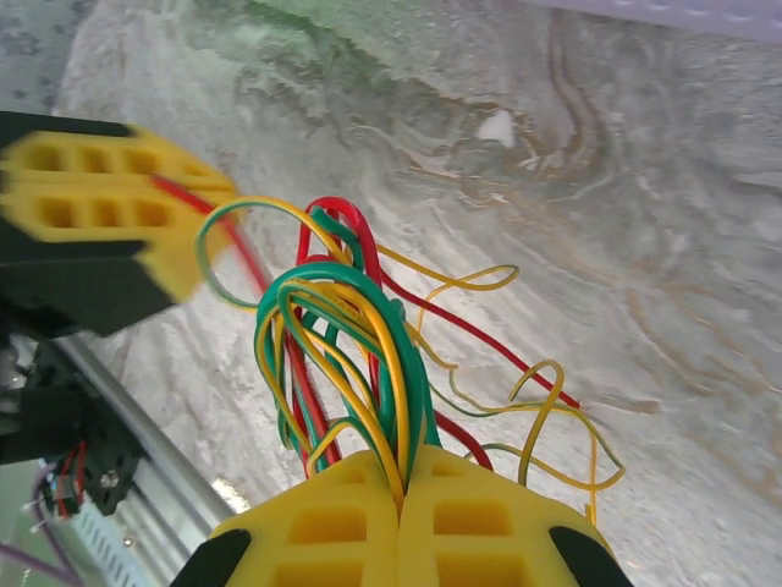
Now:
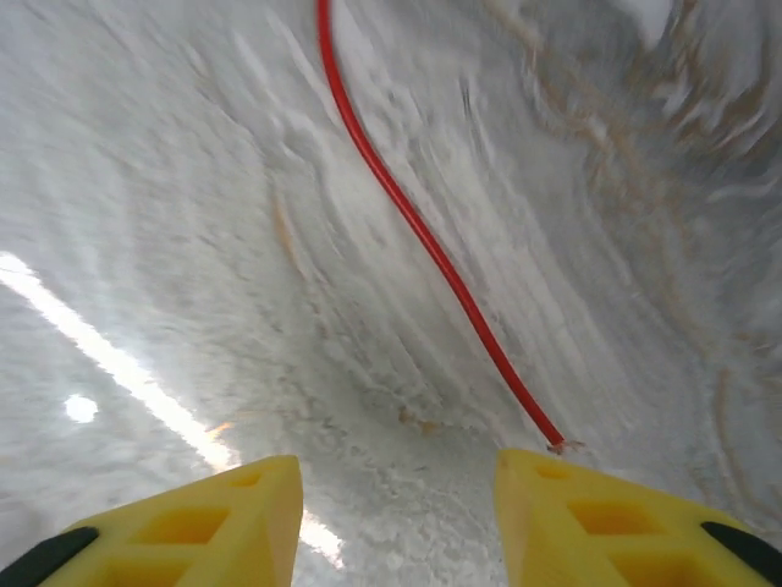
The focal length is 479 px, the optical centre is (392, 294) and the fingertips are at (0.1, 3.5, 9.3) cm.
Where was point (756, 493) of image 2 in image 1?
[696, 364]
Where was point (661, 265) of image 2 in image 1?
[560, 246]
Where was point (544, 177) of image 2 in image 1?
[480, 231]
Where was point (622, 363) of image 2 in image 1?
[558, 307]
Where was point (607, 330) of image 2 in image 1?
[541, 292]
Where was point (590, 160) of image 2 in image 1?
[499, 213]
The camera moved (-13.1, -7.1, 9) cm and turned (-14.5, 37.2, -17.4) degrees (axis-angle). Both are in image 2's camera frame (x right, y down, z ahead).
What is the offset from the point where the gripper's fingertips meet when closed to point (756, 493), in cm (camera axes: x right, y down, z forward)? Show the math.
Same point in image 1: (696, 364)
Lens distortion: small
Corrected for the turn = (696, 364) rotated by (14.5, -37.2, 17.4) degrees = (342, 269)
Parallax in x = 342 - 756 = -414 px
Pixels from centre = 342 - 392 = -50 px
Depth = (focal length * move right - pixels from centre * move ahead) / parallax = (479 * (-13.1) - (-50) * 9) / (-414) = (-6274.9 - (-450)) / (-414) = -5824.9 / (-414) = 14.1 cm
Right of the camera: about 10.9 cm
Down from the camera: about 5.9 cm
Offset = (right, down, depth) - fingertips = (10.9, 5.9, 14.1) - (0.1, 3.5, 9.3) = (10.8, 2.4, 4.8) cm
Between the fingers? no
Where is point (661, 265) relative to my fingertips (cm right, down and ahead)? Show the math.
Same point in image 1: (560, 246)
Lens distortion: small
Corrected for the turn = (560, 246) rotated by (14.5, -37.2, 17.4) degrees = (268, 123)
Parallax in x = 268 - 661 = -393 px
Pixels from centre = 268 - 392 = -124 px
Depth = (focal length * move right - pixels from centre * move ahead) / parallax = (479 * (-13.1) - (-124) * 9) / (-393) = (-6274.9 - (-1116)) / (-393) = -5158.9 / (-393) = 13.1 cm
Right of the camera = (x - centre x) * depth / focal length = (661 - 392) * 13.1 / 479 = 7.4 cm
Down from the camera = (y - centre y) * depth / focal length = (265 - 294) * 13.1 / 479 = -0.8 cm
Offset = (right, down, depth) - fingertips = (7.4, -0.8, 13.1) - (0.1, 3.5, 9.3) = (7.3, -4.3, 3.8) cm
Between the fingers? no
